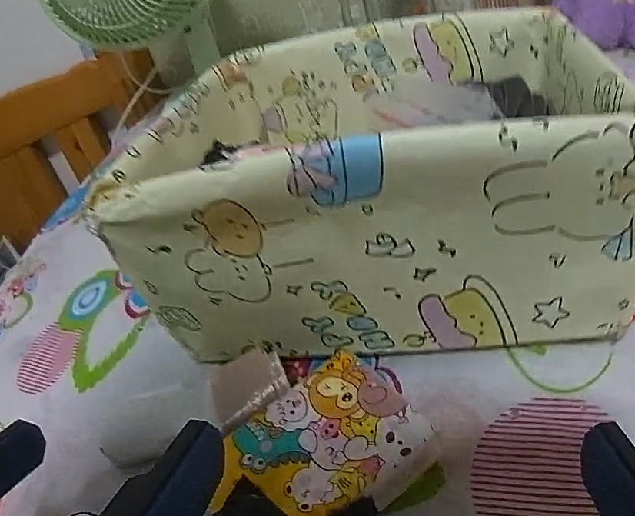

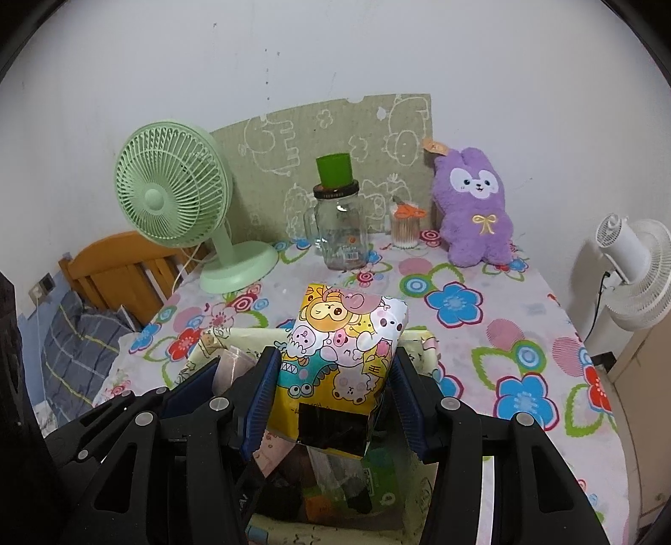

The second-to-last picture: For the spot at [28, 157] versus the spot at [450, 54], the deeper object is the spot at [28, 157].
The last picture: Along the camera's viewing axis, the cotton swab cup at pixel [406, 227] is 450 mm out.
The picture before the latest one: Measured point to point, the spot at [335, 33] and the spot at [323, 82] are 30 mm apart.
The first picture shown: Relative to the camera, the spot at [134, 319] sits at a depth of 266 mm.
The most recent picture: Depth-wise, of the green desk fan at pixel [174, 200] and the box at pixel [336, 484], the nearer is the box.
